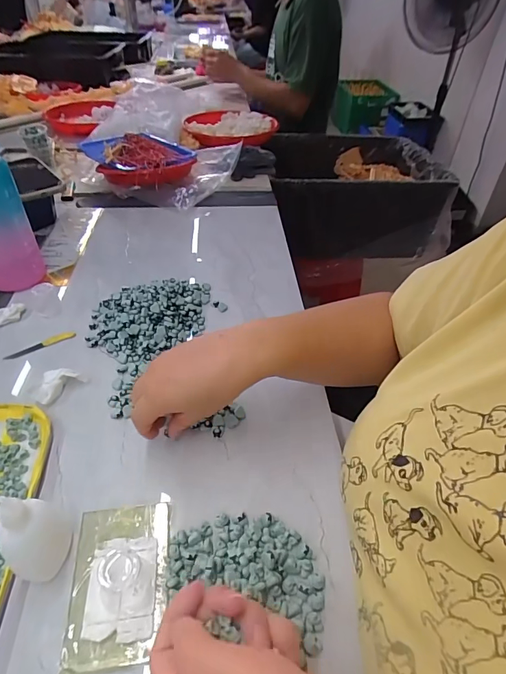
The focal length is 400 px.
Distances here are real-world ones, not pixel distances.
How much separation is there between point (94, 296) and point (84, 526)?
328 millimetres

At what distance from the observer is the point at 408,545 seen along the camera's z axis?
226mm

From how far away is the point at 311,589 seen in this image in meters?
0.293

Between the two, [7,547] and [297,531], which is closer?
[7,547]

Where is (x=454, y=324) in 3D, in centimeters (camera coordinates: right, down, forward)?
(12.8, -0.8, 25.8)

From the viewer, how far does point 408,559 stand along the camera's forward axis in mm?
225

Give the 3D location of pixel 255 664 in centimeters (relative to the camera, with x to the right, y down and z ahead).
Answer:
(0.1, 14.9, 18.2)

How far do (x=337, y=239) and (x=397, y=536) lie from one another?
3.345 ft

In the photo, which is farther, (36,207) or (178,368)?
(36,207)

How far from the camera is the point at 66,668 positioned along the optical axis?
25.7cm

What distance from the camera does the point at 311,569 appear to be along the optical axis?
304mm

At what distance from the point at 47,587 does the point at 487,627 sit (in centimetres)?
28.3

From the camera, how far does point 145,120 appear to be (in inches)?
40.08

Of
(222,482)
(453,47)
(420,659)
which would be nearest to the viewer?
(420,659)

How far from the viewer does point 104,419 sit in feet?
1.323

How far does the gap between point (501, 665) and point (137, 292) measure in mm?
484

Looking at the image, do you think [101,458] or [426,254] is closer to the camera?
[101,458]

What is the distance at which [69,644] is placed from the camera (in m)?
0.265

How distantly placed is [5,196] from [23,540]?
41.0cm

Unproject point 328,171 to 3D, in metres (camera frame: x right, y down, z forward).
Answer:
(0.266, -0.584, 1.432)

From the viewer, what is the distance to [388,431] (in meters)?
0.265

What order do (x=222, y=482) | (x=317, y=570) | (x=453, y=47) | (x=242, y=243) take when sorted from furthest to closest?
(x=453, y=47), (x=242, y=243), (x=222, y=482), (x=317, y=570)

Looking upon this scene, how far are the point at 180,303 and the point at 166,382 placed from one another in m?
0.223
